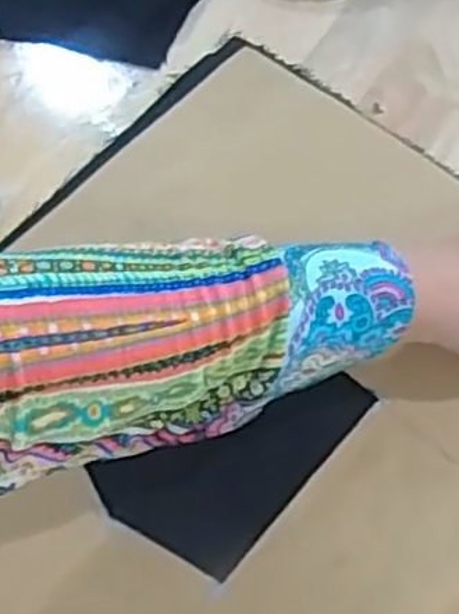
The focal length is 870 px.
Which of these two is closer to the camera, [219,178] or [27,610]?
[27,610]

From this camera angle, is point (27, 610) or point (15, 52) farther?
point (15, 52)

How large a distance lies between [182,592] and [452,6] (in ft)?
1.276

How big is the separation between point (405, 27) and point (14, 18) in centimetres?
26.4

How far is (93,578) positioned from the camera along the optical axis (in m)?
0.408

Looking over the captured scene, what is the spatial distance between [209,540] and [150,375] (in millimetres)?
107

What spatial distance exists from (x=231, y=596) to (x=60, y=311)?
0.160 meters

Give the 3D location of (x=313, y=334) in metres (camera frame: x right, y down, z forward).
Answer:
(0.035, 0.011, 0.365)

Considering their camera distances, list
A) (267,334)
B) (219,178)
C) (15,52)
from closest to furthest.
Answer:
(267,334)
(219,178)
(15,52)

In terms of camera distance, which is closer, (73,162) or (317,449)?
(317,449)

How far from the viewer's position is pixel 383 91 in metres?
0.527

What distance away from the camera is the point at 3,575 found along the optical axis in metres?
0.409

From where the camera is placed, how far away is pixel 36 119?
0.548 meters

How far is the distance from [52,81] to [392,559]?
1.179 feet

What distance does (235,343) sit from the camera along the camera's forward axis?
35.1 cm

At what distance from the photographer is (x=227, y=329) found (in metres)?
0.348

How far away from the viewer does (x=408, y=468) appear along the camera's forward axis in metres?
0.414

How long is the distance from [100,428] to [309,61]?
0.299 metres

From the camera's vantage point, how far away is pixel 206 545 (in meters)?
0.409

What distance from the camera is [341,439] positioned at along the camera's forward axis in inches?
16.60

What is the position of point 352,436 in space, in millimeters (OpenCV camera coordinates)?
(58, 59, 421)

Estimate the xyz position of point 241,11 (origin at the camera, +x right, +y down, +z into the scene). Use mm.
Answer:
(8, -198, 562)

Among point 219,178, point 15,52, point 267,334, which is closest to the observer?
point 267,334
